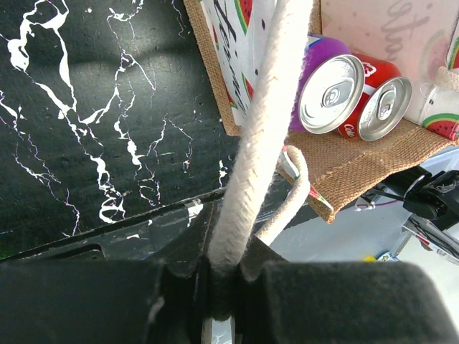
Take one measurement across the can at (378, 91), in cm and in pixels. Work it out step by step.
Physical size ≈ 6.2 cm
Opposite edges: (368, 140), (386, 60)
Apparent size = √((386 − 368)² + (140 − 60)²) = 82 px
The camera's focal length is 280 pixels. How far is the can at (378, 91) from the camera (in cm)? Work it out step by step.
Distance = focal length × physical size ÷ apparent size = 280 × 6.2 ÷ 82 = 21.2 cm
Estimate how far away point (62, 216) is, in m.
0.282
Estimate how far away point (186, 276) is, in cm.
4.3
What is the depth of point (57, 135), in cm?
23.4
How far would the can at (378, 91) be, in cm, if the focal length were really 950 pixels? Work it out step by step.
Distance = focal length × physical size ÷ apparent size = 950 × 6.2 ÷ 82 = 71.8 cm
